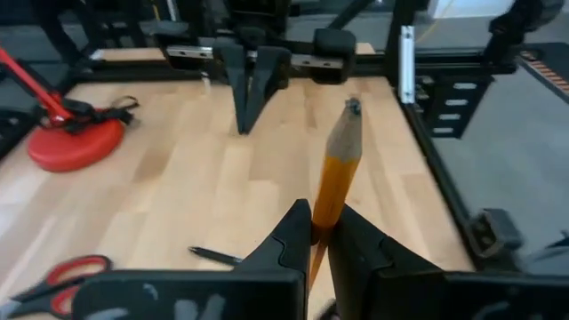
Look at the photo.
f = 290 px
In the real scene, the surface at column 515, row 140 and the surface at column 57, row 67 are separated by 365 cm, point to point.
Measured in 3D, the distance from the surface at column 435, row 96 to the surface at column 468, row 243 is 42 cm.
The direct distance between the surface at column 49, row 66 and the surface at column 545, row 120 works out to 396 cm.
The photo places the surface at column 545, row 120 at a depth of 177 cm.
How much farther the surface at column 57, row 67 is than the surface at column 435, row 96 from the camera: 194 cm.
